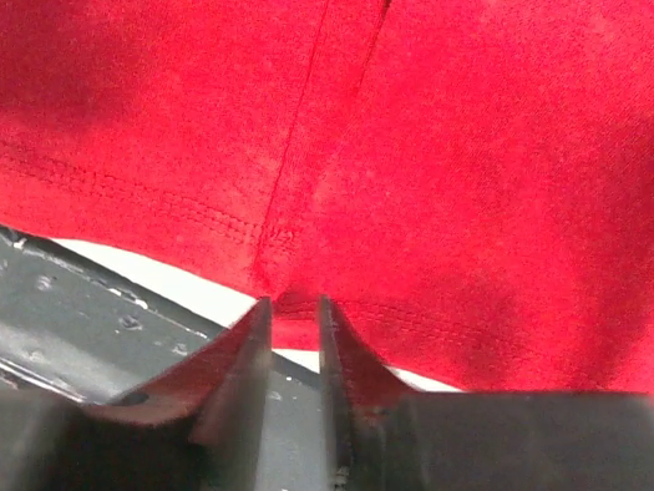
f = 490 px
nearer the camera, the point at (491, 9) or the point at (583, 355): point at (491, 9)
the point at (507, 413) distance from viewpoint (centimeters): 3.3
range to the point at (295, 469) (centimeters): 22.0
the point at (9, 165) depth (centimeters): 15.4
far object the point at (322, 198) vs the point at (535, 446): point at (322, 198)
